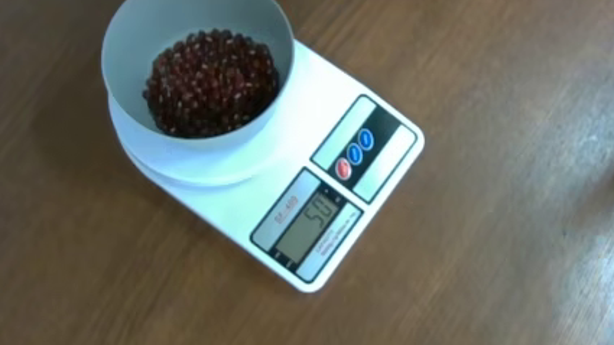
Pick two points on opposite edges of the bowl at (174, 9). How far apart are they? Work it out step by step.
True span: about 11.9 cm
Edge pixels: (103, 65), (291, 65)
Span in pixels = 291 - 103 = 188 px
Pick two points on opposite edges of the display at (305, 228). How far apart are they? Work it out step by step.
True span: about 5.1 cm
Edge pixels: (286, 254), (328, 200)
Span in pixels = sqrt((328 - 286)^2 + (254 - 200)^2) = 68 px
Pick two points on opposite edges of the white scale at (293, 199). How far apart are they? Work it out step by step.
True span: about 15.3 cm
Edge pixels: (199, 214), (318, 54)
Span in pixels = sqrt((318 - 199)^2 + (214 - 54)^2) = 199 px
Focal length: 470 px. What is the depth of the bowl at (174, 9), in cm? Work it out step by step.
Distance from the camera = focal length * true span / span in pixels = 470 * 11.9 / 188 = 29.8 cm
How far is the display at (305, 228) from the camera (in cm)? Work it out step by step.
Distance from the camera = focal length * true span / span in pixels = 470 * 5.1 / 68 = 35.2 cm
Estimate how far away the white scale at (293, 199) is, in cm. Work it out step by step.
Distance from the camera = focal length * true span / span in pixels = 470 * 15.3 / 199 = 36.1 cm
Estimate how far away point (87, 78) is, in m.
0.38
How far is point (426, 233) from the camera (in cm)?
36.0
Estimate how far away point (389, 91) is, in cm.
38.3
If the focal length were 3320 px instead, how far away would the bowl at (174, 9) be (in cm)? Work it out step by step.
Distance from the camera = focal length * true span / span in pixels = 3320 * 11.9 / 188 = 210.1 cm
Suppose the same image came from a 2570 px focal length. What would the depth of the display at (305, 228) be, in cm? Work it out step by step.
Distance from the camera = focal length * true span / span in pixels = 2570 * 5.1 / 68 = 192.7 cm
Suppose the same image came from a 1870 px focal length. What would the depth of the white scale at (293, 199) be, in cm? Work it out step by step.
Distance from the camera = focal length * true span / span in pixels = 1870 * 15.3 / 199 = 143.8 cm
